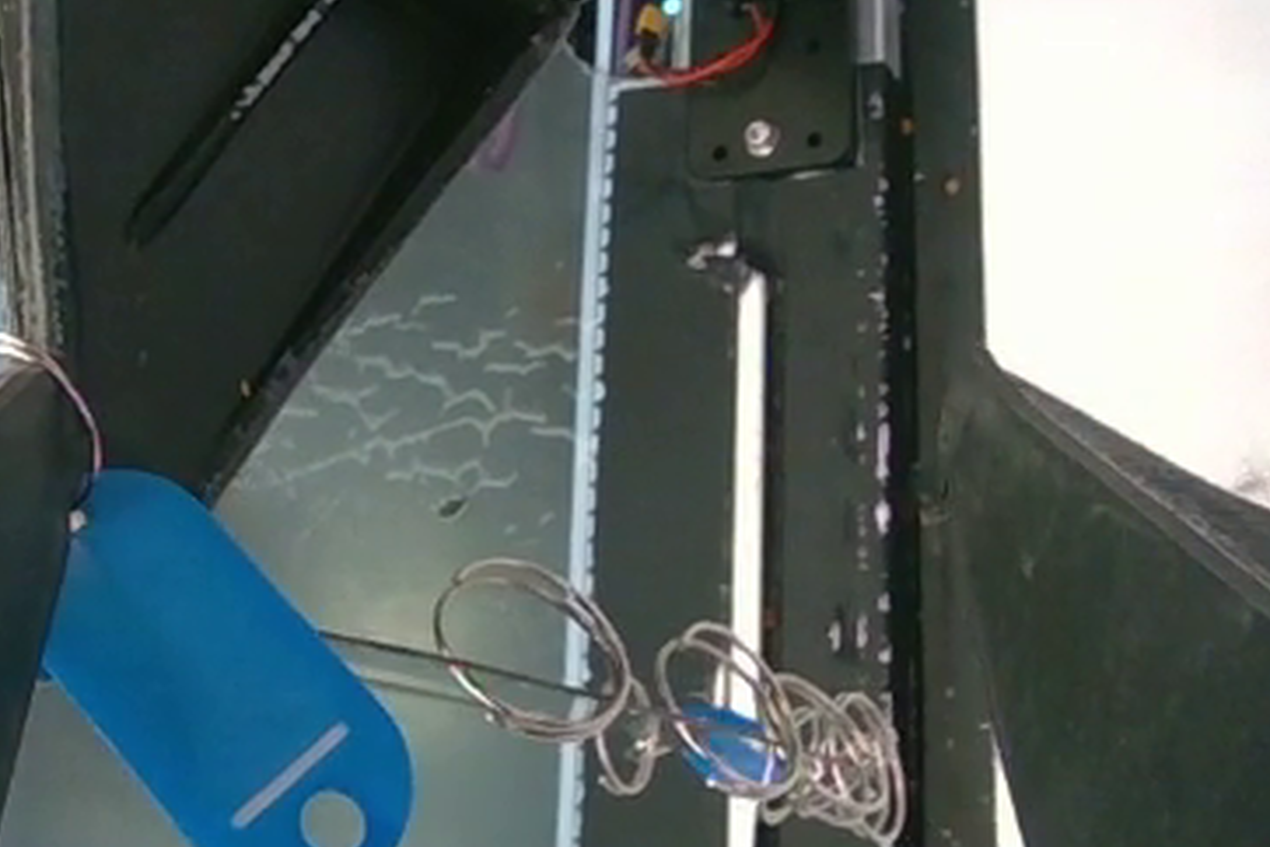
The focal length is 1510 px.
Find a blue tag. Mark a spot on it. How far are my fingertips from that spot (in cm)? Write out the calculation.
Where the fingertips would meet: at (510, 392), depth ≈ 14.9 cm
Blue tag: at (190, 659), depth ≈ 14.1 cm
Ahead = object depth - fingertip depth = 14.1 - 14.9 = -0.8 cm
Right of the fingertips ≈ -3.0 cm
Down from the fingertips ≈ 2.4 cm
Straight-line distance = √(ahead² + right² + down²) = √((-0.8)² + (-3.0)² + 2.4²) = 3.9 cm
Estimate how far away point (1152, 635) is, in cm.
10.1
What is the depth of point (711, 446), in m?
0.58
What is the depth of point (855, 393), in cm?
56.0
